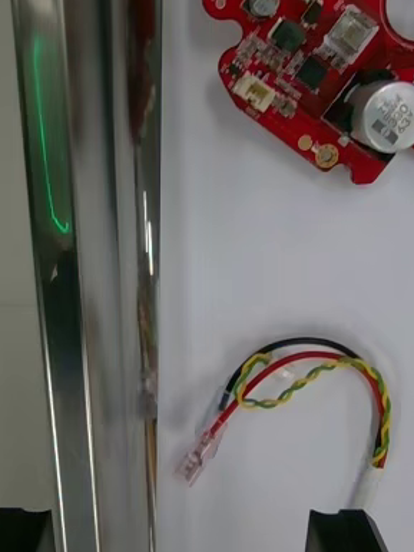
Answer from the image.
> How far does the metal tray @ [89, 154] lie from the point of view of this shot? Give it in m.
0.128 m
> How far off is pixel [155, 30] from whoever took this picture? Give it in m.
0.139 m
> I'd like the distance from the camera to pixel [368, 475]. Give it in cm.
17.9 cm
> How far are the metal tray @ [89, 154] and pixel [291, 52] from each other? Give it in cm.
5.3 cm
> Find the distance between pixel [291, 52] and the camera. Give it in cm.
13.2 cm
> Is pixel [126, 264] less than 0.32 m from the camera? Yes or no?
yes
